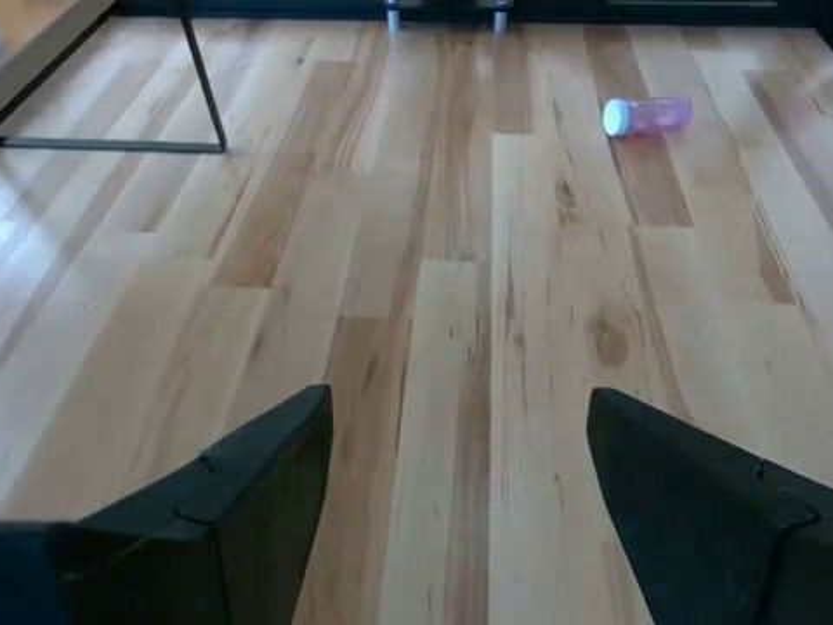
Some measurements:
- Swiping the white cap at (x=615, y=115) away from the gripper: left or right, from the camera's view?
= right
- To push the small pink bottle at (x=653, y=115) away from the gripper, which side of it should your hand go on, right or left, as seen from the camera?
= left
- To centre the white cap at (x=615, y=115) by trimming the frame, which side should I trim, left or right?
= left
